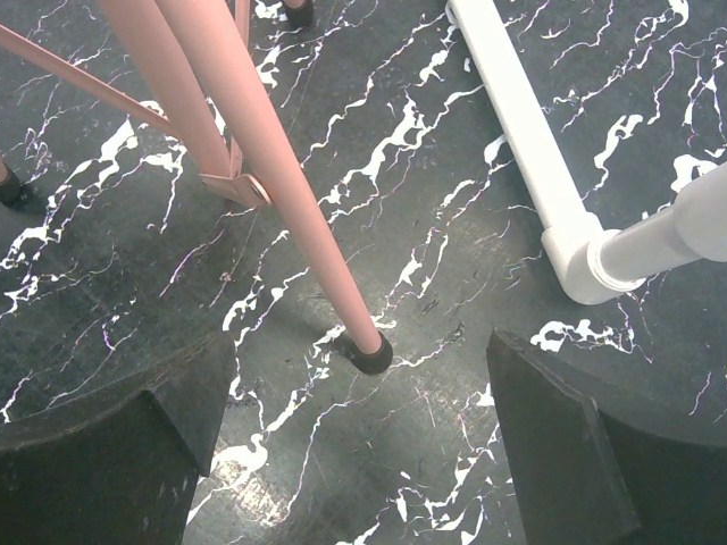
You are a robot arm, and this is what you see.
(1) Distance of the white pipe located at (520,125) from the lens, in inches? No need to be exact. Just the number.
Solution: 12
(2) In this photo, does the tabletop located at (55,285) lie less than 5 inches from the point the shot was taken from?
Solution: No.
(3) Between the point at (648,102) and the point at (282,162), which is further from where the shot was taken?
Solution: point at (648,102)
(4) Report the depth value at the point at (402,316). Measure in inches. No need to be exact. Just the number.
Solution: 11
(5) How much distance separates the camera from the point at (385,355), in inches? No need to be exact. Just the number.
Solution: 11
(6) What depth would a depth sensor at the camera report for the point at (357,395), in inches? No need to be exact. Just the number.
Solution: 11
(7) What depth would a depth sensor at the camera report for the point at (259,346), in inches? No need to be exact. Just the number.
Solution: 11
